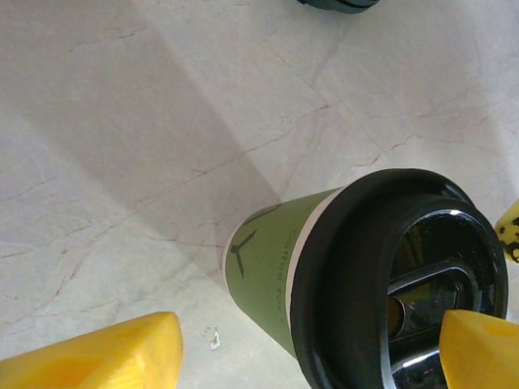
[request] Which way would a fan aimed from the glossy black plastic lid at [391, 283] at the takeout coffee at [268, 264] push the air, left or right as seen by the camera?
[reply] left
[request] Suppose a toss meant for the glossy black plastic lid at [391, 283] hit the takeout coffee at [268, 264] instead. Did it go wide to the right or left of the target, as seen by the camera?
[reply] left
